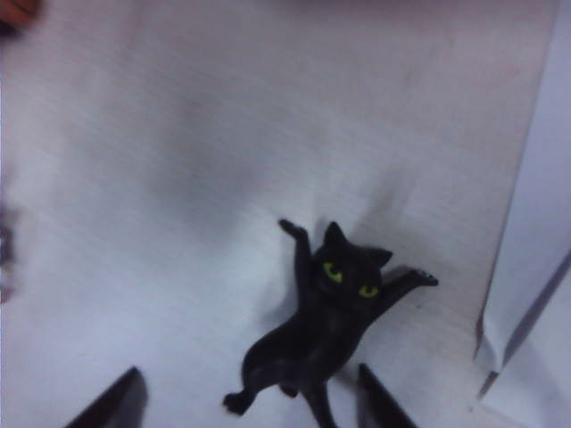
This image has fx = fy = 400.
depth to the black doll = 0.101 metres.
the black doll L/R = Right.
